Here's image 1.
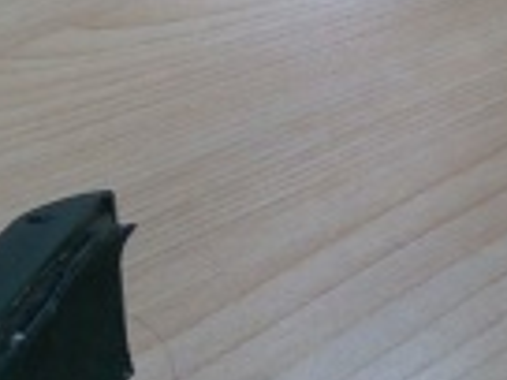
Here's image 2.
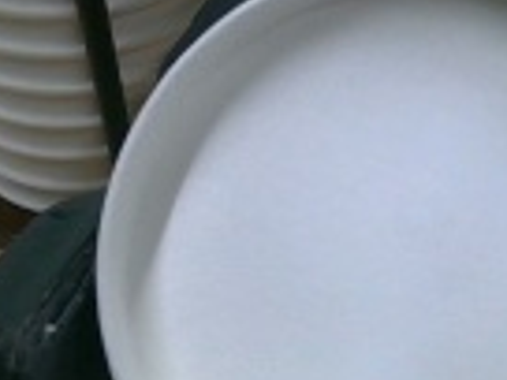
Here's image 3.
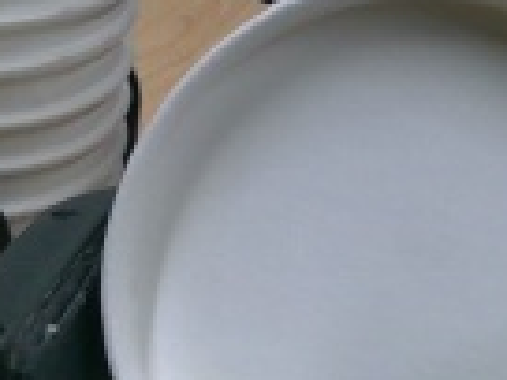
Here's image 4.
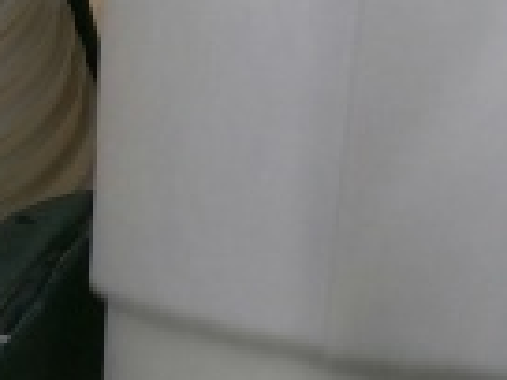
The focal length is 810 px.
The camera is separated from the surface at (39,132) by 19.9 cm.
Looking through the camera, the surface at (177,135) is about 6.3 cm away.
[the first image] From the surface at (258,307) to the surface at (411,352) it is 3.7 cm.
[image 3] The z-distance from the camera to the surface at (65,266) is 8.0 cm.
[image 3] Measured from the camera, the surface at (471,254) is 7.8 cm away.
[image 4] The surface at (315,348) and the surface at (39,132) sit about 15.2 cm from each other.
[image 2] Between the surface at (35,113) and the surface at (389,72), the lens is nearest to the surface at (389,72).
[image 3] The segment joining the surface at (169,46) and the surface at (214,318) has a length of 47.1 cm.
